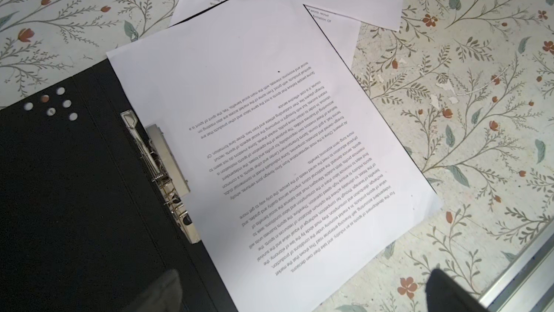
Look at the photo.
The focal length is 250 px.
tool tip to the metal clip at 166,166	18 centimeters
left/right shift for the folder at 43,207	23 centimeters left
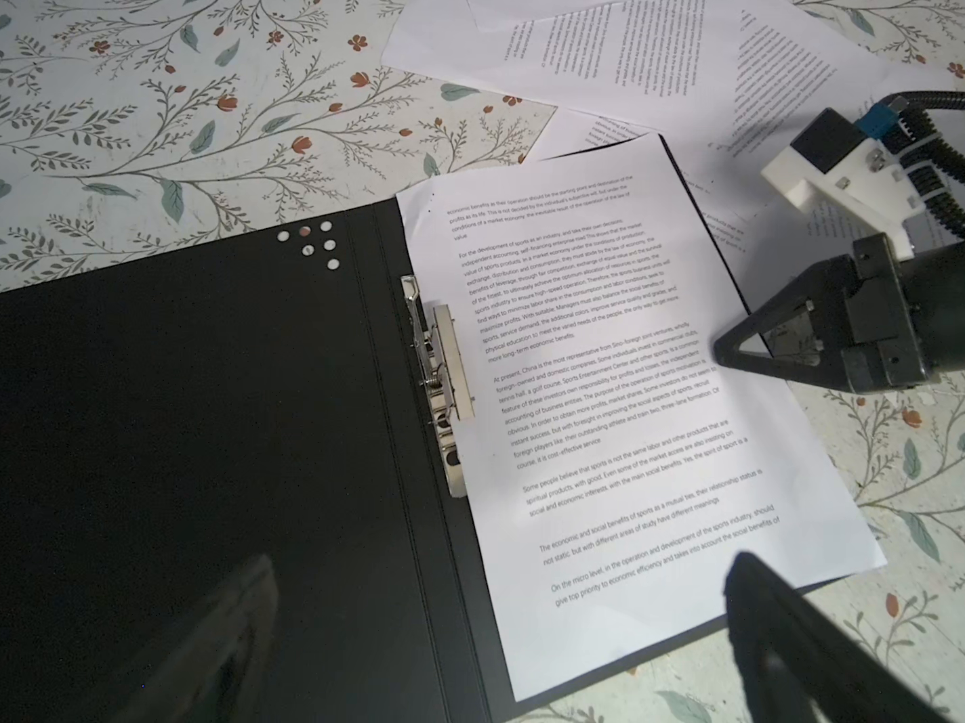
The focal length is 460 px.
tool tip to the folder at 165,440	27 centimeters
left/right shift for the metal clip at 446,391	3 centimeters left
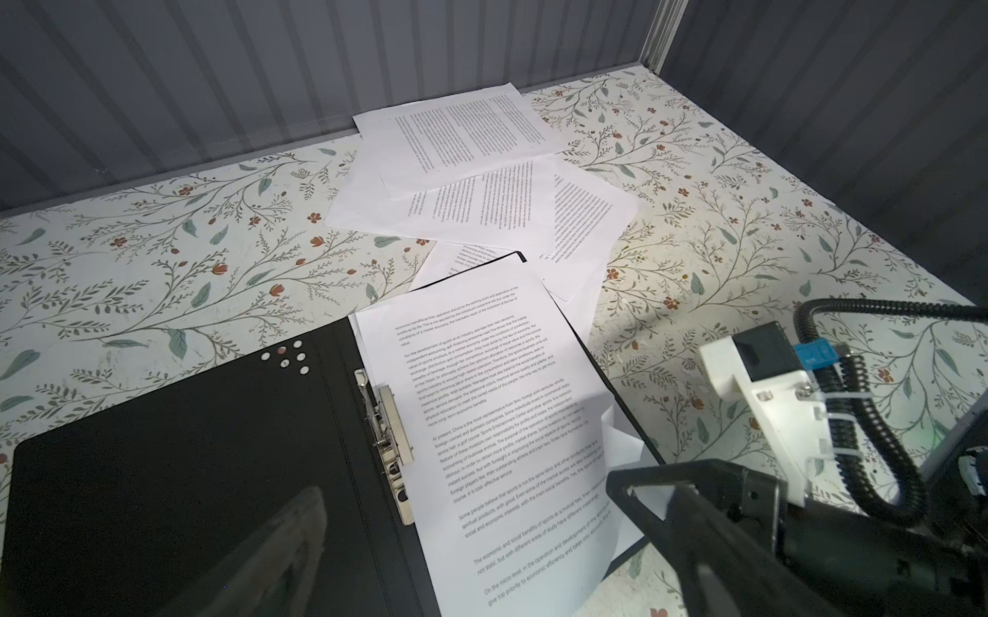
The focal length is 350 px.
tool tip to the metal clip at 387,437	24 centimeters
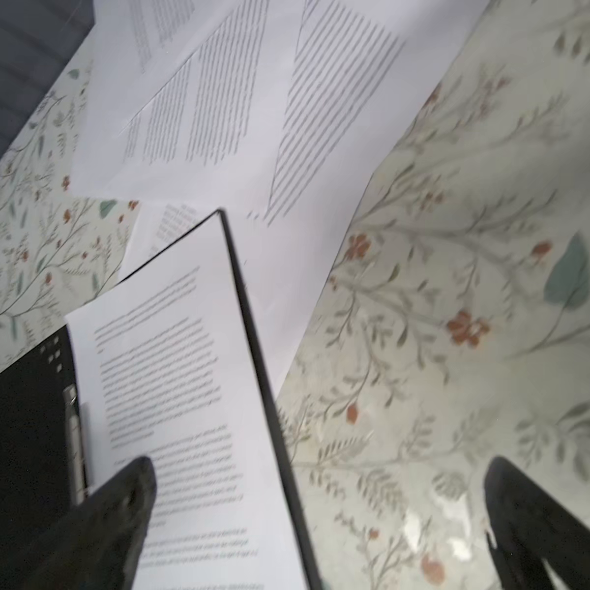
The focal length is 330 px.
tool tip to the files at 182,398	20 centimeters
